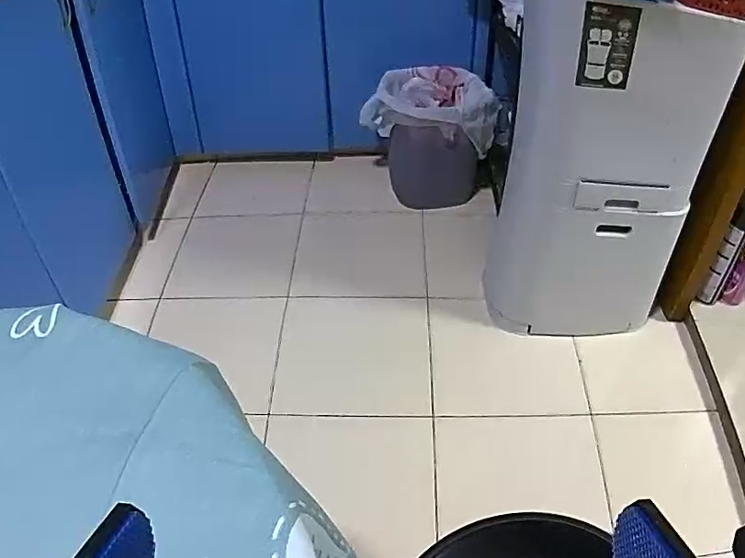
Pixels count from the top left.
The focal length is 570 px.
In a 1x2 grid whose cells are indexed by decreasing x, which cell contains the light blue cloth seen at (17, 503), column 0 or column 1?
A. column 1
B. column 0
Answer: A. column 1
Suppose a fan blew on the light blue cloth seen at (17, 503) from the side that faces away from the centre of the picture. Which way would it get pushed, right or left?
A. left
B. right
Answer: B. right
